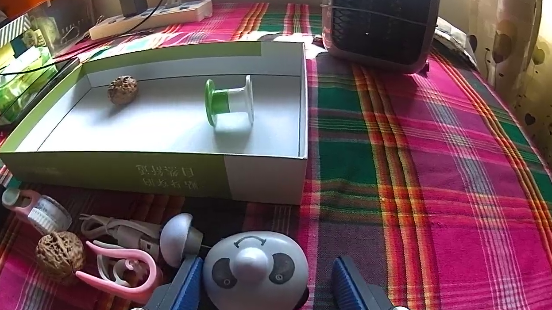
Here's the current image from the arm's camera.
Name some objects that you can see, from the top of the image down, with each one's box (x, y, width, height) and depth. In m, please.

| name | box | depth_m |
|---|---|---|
| white power strip | [89, 0, 123, 40] | 0.366 |
| green plastic spool | [205, 75, 49, 52] | 0.174 |
| white bottle cap | [27, 195, 45, 39] | 0.119 |
| grey mushroom-shaped object | [160, 213, 43, 55] | 0.112 |
| white cable | [79, 214, 81, 46] | 0.123 |
| pink plastic clip | [76, 241, 86, 64] | 0.102 |

